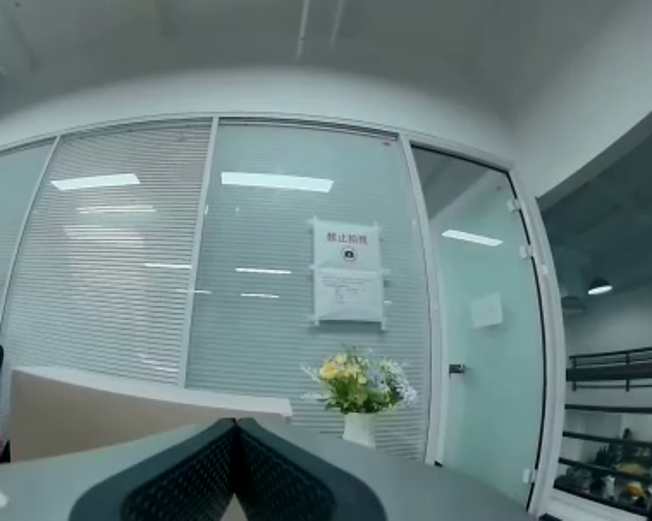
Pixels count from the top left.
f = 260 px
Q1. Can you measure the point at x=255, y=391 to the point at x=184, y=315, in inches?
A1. 16.6 in.

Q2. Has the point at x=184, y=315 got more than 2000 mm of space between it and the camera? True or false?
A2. False.

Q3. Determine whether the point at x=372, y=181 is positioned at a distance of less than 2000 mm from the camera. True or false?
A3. True.

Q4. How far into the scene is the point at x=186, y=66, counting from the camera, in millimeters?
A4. 1407 mm.

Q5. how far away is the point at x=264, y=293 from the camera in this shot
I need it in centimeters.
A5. 104.4 cm.

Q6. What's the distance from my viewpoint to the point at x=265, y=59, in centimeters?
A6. 155.7 cm.

